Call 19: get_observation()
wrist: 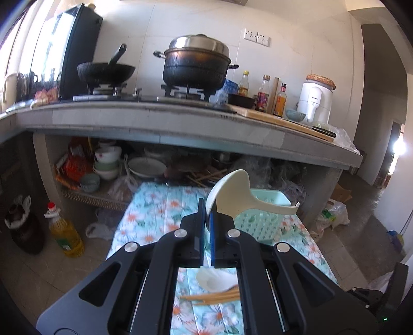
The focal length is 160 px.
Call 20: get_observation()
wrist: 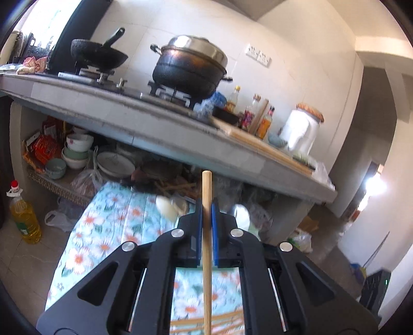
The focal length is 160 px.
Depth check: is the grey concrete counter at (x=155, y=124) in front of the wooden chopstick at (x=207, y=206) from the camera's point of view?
no

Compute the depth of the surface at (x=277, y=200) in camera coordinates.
0.792 metres

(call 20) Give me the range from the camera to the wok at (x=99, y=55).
0.374 metres

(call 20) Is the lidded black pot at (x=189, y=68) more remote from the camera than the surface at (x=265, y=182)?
no

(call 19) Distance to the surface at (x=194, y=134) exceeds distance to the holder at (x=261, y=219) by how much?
0.086 metres

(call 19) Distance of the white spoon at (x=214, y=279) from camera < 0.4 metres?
yes

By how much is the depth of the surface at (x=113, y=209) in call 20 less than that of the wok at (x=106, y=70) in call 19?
0.084 metres

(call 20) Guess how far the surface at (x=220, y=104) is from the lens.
0.842 metres

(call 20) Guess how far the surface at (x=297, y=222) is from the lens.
0.723 metres

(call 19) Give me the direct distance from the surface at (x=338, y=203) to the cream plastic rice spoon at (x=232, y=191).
1.064 metres

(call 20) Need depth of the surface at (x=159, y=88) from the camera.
0.574 metres

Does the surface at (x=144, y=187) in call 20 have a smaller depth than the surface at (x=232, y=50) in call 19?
yes

